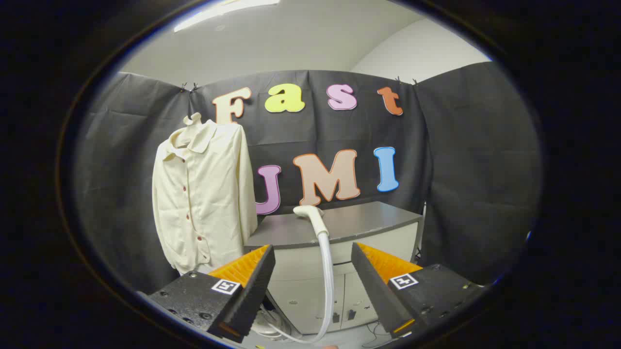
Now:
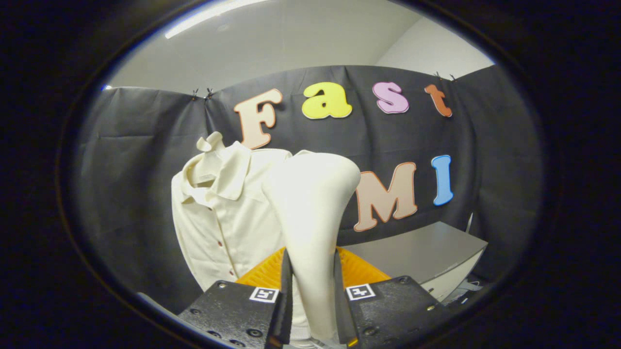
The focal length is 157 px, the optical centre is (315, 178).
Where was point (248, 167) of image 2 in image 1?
[213, 133]
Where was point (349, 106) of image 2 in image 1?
[302, 103]
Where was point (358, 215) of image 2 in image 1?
[303, 191]
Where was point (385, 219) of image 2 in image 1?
[328, 198]
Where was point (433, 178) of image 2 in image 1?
[376, 166]
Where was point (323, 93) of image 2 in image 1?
[283, 92]
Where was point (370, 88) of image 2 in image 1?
[325, 89]
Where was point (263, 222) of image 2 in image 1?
[215, 167]
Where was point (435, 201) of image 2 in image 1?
[379, 188]
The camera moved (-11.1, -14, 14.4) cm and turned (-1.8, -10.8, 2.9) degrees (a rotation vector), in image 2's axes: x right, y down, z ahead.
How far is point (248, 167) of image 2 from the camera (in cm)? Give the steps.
Same point in image 1: (213, 133)
Lens distortion: too large to triangulate
Estimated depth ≈ 31.9 cm
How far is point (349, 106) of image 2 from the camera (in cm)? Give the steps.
Same point in image 1: (302, 103)
Lens distortion: too large to triangulate
Estimated depth ≈ 68.6 cm
